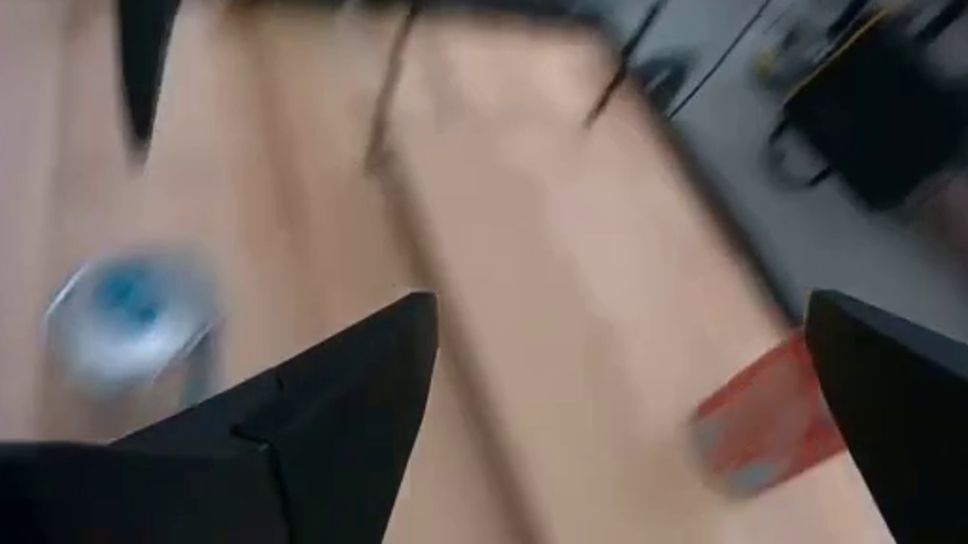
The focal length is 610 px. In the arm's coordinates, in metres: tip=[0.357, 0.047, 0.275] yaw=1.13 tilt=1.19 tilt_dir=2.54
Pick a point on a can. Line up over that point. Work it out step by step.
Can: pixel (133, 310)
Spot straight below the gripper: below the image
Error right in the image ≈ -0.125 m
Error up in the image ≈ 0.069 m
Image right, in the arm's axes = (cos(yaw), sin(yaw)) = (cos(1.13), sin(1.13)) = (0.427, 0.904)
Image up, in the arm's axes = (-sin(yaw), cos(yaw)) = (-0.904, 0.427)
Move = error right × image right + error up × image up = -0.125 × (0.427, 0.904) + 0.069 × (-0.904, 0.427) = (-0.116, -0.084) m
New position = tip + move = (0.357, 0.047) + (-0.116, -0.084) = (0.241, -0.037) m
Length of the move = √((-0.116)² + (-0.084)²) = 0.143 m
Lined up to begin with (within 0.02 m)? 0.143 ≥ 0.02, so no
